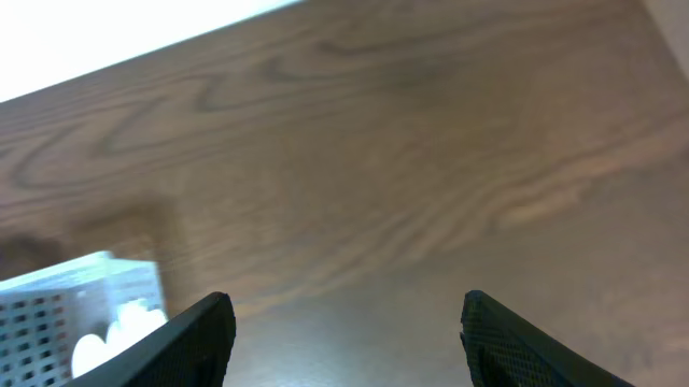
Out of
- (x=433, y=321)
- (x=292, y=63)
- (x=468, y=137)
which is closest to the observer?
(x=433, y=321)

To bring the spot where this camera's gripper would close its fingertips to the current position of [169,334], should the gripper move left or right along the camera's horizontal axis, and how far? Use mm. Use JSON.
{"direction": "left", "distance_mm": 34}

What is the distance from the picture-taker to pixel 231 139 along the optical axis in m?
0.418

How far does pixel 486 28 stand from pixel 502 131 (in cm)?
13.2

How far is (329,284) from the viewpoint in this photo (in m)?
0.384

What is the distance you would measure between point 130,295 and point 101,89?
26.9 centimetres

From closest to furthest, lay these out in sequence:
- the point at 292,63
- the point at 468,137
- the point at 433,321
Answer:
the point at 433,321, the point at 468,137, the point at 292,63

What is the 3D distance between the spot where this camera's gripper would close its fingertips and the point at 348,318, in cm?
30.1

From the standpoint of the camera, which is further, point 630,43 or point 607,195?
point 630,43

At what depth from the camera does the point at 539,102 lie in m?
0.406

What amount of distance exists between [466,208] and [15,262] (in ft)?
1.727

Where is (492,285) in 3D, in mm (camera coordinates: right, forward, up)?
(163, 376, -101)

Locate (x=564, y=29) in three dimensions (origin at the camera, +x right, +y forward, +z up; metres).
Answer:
(0.270, 0.419, 0.197)

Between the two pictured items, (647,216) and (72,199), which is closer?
(647,216)

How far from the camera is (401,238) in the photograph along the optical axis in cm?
38.9

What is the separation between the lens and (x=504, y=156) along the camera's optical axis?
39.8 cm

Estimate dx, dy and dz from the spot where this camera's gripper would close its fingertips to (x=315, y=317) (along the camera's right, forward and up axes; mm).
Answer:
(-27, 285, -102)

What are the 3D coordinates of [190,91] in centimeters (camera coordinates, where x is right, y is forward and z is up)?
(-18.7, 43.1, 12.4)

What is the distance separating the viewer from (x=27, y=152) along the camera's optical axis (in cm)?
42.7

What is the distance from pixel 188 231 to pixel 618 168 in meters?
0.494

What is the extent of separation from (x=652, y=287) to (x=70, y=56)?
70.1cm

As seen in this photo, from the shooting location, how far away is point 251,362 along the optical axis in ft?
1.231

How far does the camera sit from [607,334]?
36.2 cm

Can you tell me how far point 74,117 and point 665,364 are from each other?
2.365 feet

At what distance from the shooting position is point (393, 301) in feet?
1.241

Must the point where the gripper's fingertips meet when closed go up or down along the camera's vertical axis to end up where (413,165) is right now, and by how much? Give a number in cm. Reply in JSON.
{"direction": "up", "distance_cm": 6.6}
